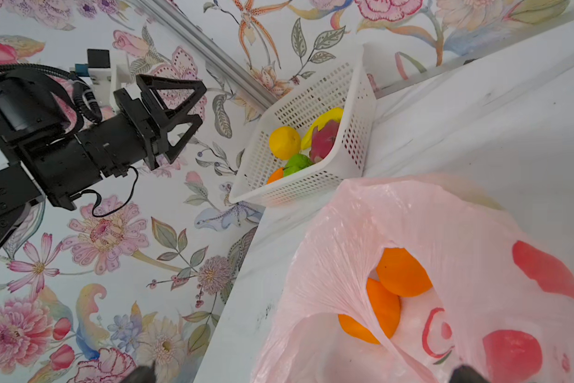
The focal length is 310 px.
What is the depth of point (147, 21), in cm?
70.7
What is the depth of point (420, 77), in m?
0.599
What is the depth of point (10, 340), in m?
0.561
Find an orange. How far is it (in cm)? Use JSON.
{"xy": [398, 277], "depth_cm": 35.6}
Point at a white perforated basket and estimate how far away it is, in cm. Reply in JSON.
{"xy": [336, 87], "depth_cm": 65.0}
